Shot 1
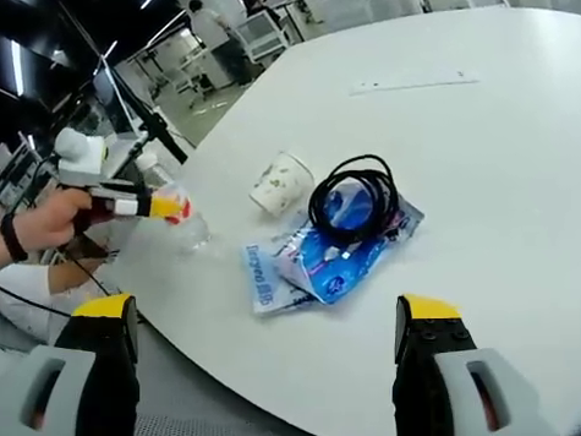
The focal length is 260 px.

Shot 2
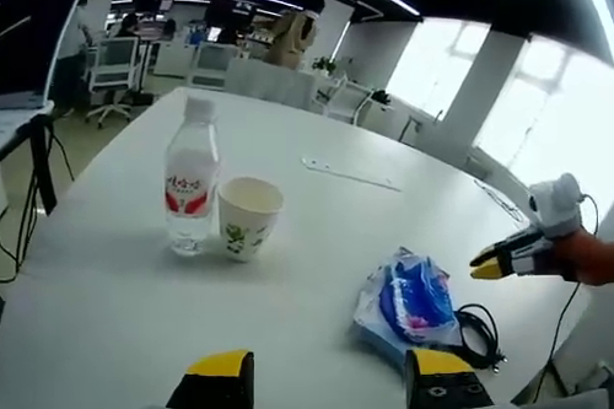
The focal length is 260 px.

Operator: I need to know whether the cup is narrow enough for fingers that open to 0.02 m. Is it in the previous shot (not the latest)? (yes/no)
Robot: No
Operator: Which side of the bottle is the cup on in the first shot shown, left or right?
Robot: right
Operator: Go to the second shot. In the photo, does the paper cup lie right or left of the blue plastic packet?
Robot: left
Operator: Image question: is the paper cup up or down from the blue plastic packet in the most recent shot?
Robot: up
